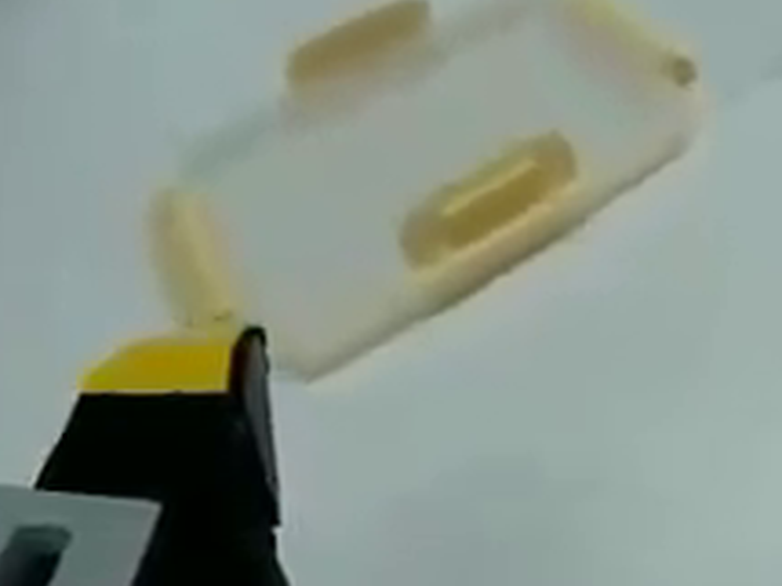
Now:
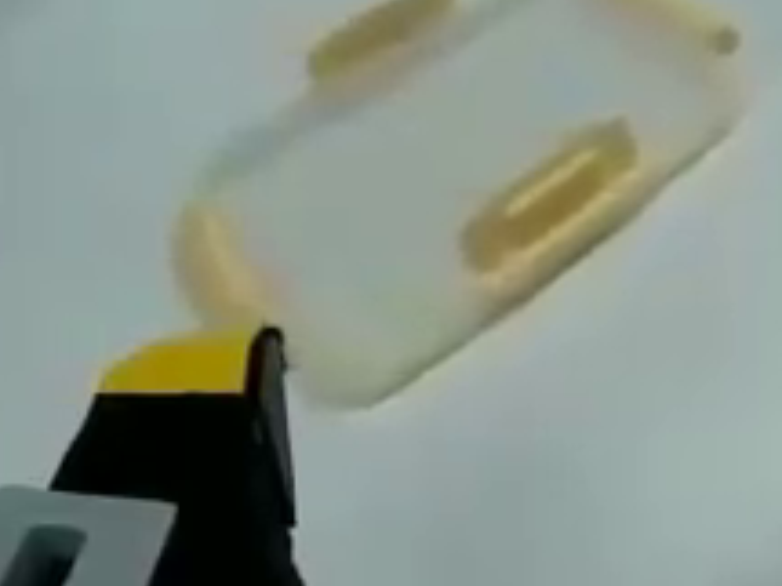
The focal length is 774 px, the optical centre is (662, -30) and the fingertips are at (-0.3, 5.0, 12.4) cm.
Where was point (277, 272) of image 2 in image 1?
[243, 257]
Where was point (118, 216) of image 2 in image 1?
[105, 195]
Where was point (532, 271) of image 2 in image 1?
[472, 268]
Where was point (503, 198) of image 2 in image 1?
[440, 199]
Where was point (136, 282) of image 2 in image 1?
[113, 250]
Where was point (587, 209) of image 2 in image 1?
[528, 215]
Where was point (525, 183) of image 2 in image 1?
[463, 187]
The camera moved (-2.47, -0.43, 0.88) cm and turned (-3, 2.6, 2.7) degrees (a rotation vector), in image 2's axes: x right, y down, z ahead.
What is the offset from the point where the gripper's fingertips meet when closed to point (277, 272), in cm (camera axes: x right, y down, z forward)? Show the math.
In image 1: (243, 257)
Lens distortion: too large to triangulate
Depth ~ 20.4 cm
Right of the camera ~ -11.9 cm
Down from the camera ~ 9.3 cm
From the fingertips = (right, down, depth) - fingertips = (-11.9, 9.3, 20.4) - (-0.3, 5.0, 12.4) = (-11.6, 4.3, 8.0) cm
Between the fingers? no
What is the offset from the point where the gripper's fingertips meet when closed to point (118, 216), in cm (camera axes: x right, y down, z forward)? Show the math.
In image 1: (105, 195)
Lens distortion: too large to triangulate
Depth ~ 21.2 cm
Right of the camera ~ -19.1 cm
Down from the camera ~ 8.6 cm
From the fingertips = (right, down, depth) - fingertips = (-19.1, 8.6, 21.2) - (-0.3, 5.0, 12.4) = (-18.8, 3.6, 8.8) cm
Between the fingers? no
